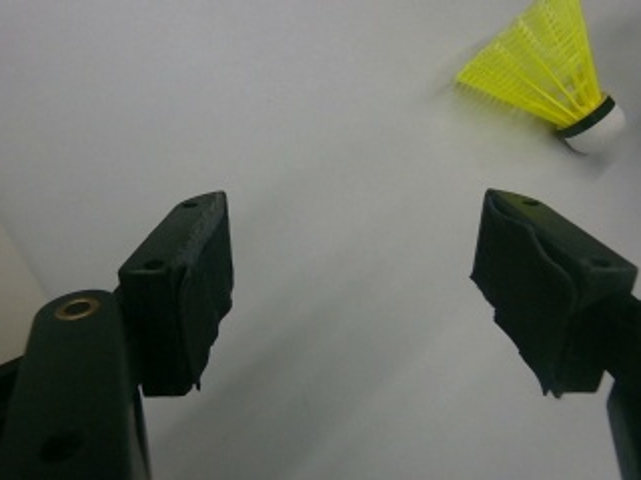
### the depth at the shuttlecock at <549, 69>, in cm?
19.4 centimetres from the camera.

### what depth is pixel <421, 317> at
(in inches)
Roughly 6.9 inches.

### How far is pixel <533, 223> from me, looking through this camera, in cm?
Looks like 8.8 centimetres.

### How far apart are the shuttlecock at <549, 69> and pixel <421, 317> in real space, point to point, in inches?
About 5.0 inches, straight-line.

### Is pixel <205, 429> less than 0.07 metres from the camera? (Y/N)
N.

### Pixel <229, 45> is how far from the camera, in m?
Its depth is about 0.221 metres.

